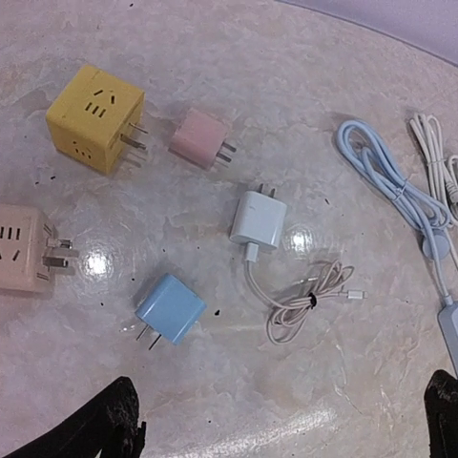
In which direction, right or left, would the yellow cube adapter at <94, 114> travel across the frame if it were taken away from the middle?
Left.

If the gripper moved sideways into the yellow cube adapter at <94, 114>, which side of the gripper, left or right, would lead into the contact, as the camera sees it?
Left.

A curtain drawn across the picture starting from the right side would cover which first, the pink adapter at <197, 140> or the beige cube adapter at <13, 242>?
The pink adapter.

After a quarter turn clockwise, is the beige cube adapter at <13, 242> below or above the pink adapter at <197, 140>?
Above.

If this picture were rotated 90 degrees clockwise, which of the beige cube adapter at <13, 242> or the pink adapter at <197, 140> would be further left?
The beige cube adapter.

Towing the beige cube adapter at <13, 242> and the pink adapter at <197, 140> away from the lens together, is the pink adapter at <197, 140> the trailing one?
No.

